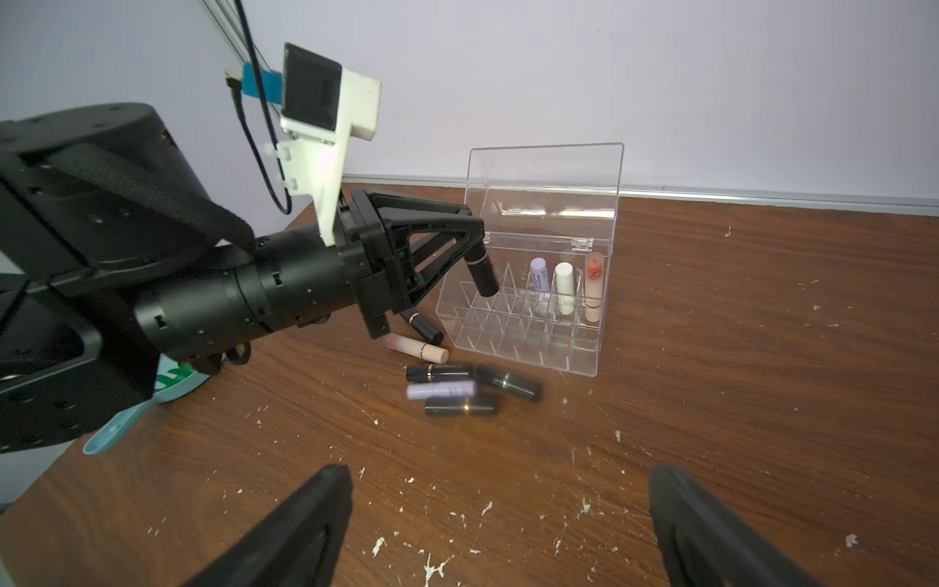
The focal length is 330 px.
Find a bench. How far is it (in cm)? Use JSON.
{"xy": [763, 407], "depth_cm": 31.4}
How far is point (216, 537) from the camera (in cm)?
35.1
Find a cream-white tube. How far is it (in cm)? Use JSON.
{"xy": [565, 288], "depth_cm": 36.8}
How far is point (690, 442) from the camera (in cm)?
30.8
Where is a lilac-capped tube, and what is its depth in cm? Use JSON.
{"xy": [538, 274], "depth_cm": 37.2}
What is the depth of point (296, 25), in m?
0.56
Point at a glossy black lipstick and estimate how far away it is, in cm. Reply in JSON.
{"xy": [482, 274], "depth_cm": 28.4}
